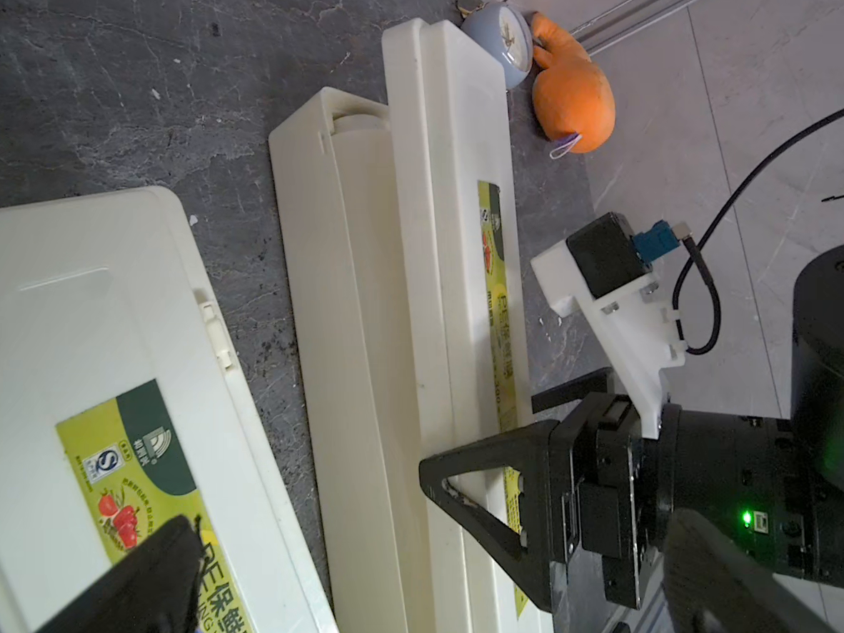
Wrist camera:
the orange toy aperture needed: 8.8 cm
